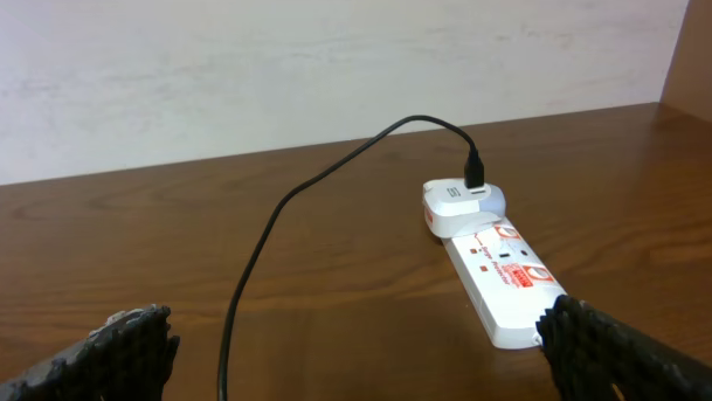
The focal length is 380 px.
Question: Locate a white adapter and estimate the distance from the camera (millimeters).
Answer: (458, 206), 349 mm

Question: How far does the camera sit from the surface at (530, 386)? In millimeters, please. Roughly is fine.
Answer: roughly 247 mm

